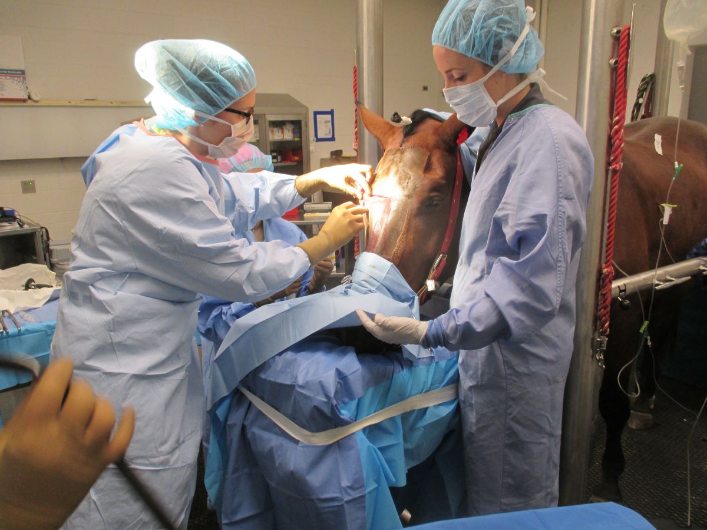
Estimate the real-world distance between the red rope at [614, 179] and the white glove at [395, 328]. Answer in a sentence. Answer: distance from the red rope at [614, 179] to the white glove at [395, 328] is roughly 64 centimetres
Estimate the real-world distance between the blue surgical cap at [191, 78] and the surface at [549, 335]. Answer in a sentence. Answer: distance from the blue surgical cap at [191, 78] to the surface at [549, 335] is roughly 100 centimetres
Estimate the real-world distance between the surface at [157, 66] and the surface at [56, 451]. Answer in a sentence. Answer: distance from the surface at [157, 66] to the surface at [56, 451] is roughly 102 centimetres
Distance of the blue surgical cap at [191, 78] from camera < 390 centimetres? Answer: yep
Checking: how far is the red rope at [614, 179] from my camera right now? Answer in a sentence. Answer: The depth of the red rope at [614, 179] is 152 centimetres.
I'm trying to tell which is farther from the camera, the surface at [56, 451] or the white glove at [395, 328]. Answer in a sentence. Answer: From the camera's viewpoint, the farther of the surface at [56, 451] and the white glove at [395, 328] is the white glove at [395, 328].
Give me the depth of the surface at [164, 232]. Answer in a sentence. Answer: The camera is separated from the surface at [164, 232] by 141 centimetres.
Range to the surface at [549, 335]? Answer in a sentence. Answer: The photo places the surface at [549, 335] at a depth of 141 centimetres.
